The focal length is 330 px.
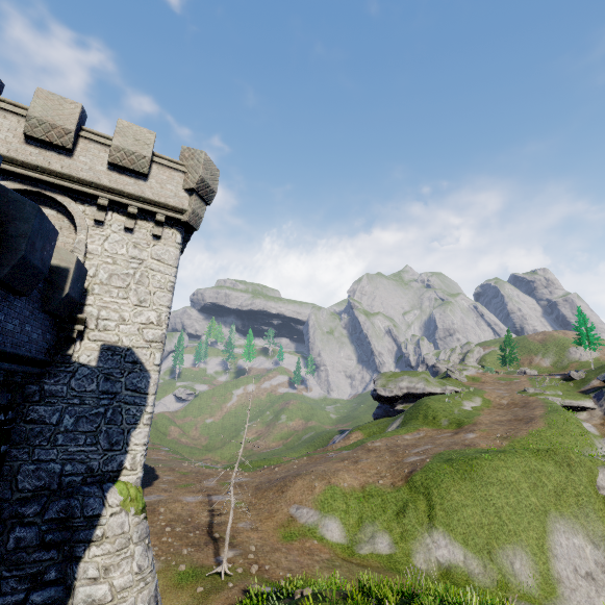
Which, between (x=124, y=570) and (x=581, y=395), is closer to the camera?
(x=124, y=570)

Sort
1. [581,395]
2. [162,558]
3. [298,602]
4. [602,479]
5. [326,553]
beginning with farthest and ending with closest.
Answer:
[581,395] > [602,479] > [326,553] > [162,558] > [298,602]

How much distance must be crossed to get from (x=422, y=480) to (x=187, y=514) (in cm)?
1591

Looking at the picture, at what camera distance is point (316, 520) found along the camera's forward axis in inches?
860

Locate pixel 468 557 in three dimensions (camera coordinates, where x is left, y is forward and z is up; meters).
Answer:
(-9.41, 19.19, -14.51)

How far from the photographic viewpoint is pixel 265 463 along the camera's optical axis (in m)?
40.0

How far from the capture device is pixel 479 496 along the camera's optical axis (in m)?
21.5

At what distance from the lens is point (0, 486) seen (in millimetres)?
9592

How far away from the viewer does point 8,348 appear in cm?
791

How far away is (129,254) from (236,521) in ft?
60.5

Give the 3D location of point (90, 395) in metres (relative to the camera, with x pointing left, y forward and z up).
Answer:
(7.08, 11.09, -3.08)

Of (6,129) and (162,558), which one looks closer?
(6,129)

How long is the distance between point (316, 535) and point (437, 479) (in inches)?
356

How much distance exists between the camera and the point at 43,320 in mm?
9614

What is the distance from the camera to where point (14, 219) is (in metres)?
7.06

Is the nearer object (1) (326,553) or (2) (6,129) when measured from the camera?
(2) (6,129)

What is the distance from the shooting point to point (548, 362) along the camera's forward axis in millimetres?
70813

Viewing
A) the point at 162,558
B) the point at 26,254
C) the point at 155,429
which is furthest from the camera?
the point at 155,429

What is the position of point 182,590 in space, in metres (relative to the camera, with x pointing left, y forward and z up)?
(5.11, 14.31, -12.28)

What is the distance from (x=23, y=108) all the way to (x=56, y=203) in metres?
3.30

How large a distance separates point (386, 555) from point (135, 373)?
18199 millimetres

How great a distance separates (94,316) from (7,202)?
5.31m

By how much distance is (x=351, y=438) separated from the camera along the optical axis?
145 feet
